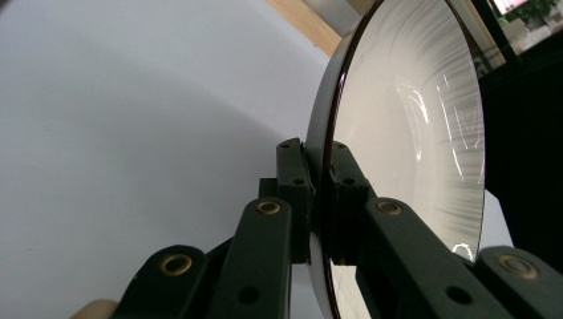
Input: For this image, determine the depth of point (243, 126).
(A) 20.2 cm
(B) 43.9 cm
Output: A
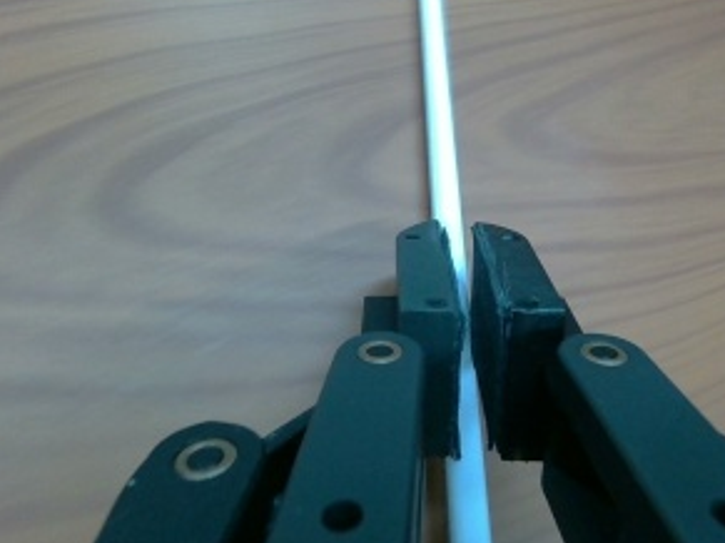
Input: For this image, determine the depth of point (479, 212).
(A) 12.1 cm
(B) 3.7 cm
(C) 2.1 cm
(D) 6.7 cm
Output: A
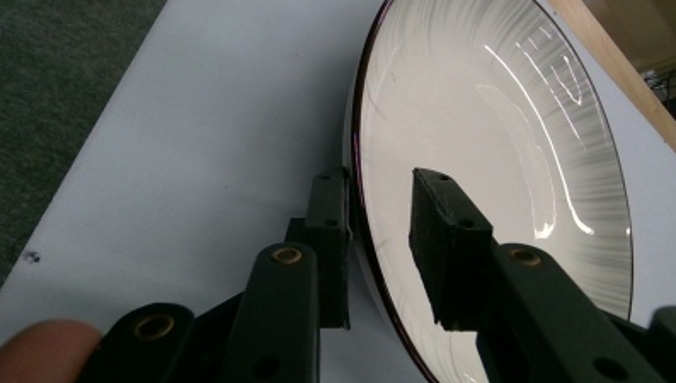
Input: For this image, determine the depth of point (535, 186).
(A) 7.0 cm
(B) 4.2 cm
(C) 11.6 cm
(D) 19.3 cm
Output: D
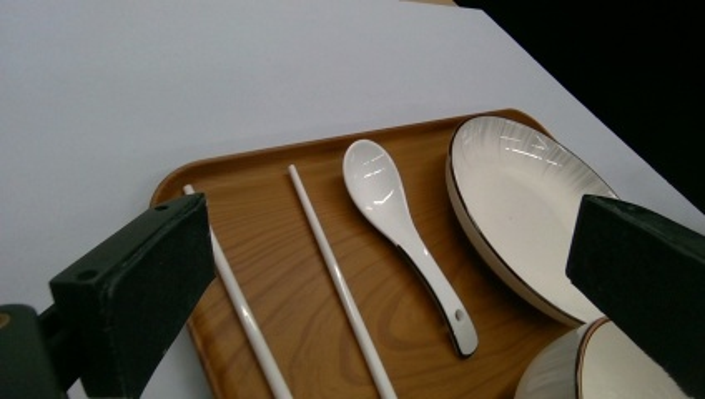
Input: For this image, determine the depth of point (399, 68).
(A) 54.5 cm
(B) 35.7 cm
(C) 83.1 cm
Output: B
